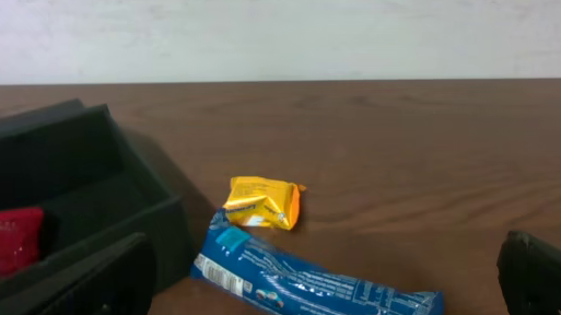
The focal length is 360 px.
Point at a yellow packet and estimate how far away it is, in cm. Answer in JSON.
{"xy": [260, 205], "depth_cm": 30.8}
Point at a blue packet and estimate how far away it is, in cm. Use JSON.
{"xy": [312, 298], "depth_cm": 22.2}
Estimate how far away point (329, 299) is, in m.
0.221
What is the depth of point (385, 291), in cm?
22.5
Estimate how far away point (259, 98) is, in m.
0.546
